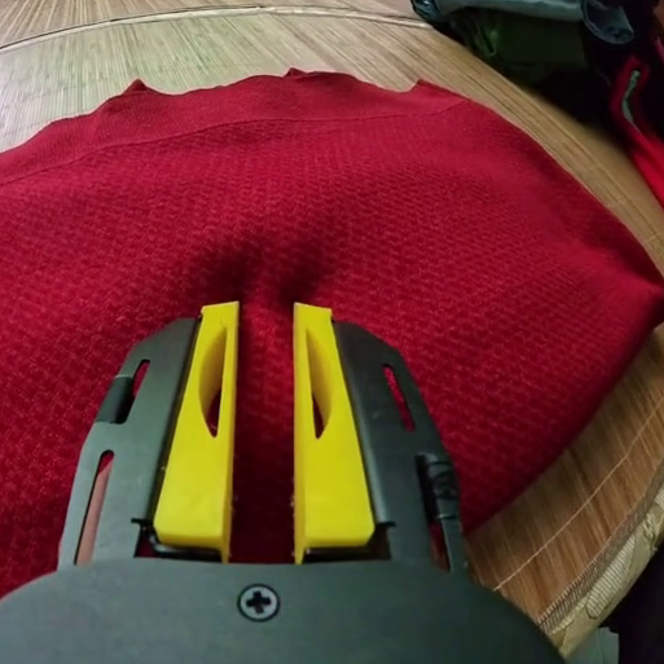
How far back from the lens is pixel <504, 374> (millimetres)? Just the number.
192

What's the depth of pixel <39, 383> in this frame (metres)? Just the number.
0.132

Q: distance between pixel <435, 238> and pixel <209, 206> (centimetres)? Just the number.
14.8

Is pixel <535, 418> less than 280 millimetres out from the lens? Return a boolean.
true

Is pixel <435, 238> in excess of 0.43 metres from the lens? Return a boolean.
false

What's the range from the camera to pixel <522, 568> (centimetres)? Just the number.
18.5

